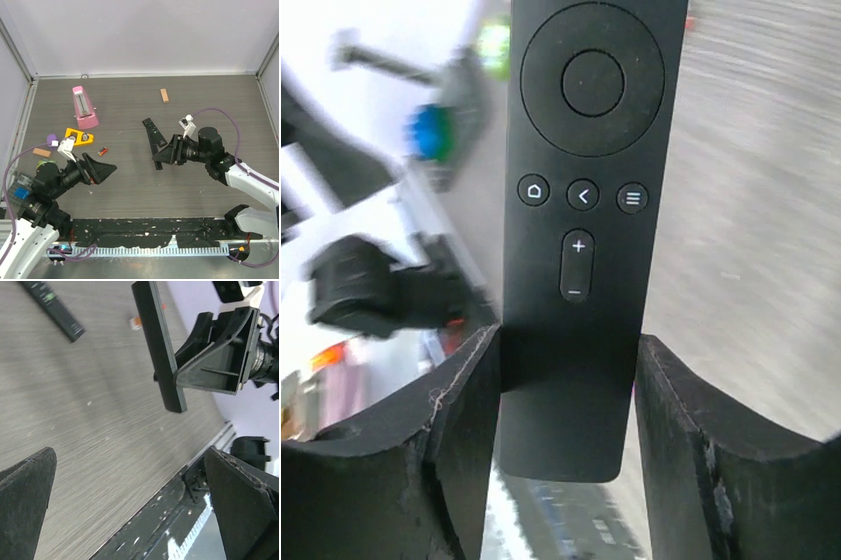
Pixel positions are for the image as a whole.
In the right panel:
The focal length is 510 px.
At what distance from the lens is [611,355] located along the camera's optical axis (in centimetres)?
13.7

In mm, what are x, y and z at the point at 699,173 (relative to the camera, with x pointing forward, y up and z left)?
(308, 66, -85)

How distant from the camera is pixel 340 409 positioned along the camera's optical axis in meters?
0.779

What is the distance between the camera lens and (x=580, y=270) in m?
0.129

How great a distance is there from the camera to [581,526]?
358mm

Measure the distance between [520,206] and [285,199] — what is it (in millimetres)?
259

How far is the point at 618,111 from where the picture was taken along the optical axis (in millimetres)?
114

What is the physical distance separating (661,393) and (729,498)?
4.1cm

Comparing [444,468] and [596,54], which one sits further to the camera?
[596,54]

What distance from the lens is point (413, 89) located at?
2.307 ft

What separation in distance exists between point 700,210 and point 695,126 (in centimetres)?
5.5

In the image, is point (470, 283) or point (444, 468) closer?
point (444, 468)

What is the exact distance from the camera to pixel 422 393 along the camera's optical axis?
0.307ft

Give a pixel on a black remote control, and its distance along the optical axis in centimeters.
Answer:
(585, 175), 12.0 centimeters

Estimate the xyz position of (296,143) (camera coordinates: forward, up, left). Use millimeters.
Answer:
(302, 80, 156)

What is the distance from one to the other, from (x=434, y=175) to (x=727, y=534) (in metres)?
0.653

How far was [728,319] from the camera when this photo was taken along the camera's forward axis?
0.917 feet

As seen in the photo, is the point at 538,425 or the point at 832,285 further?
the point at 832,285
